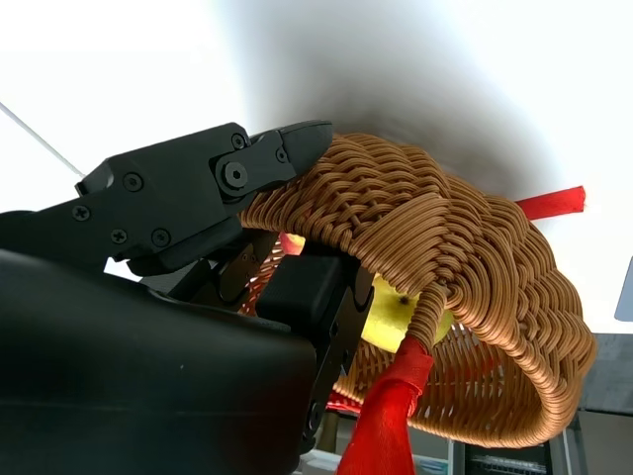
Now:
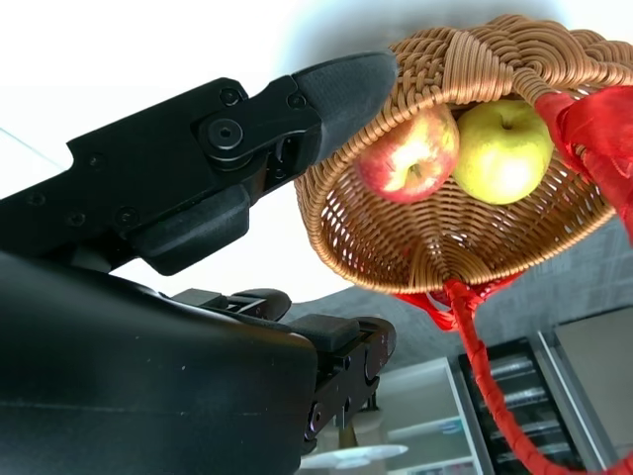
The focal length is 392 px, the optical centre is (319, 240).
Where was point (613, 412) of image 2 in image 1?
out of view
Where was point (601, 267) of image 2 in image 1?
out of view
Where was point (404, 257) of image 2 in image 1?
hidden
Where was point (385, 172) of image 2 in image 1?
hidden
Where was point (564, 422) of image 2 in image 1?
out of view
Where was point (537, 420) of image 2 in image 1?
out of view
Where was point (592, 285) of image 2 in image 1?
out of view
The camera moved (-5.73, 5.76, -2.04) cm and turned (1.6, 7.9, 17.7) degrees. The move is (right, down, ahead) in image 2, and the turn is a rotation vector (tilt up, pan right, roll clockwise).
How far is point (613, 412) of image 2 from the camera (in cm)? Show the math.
Same point in image 1: out of view, so can't triangulate
Depth ≈ 267.8 cm
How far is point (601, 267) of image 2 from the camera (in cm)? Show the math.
Same point in image 1: out of view, so can't triangulate
Depth ≈ 223.0 cm
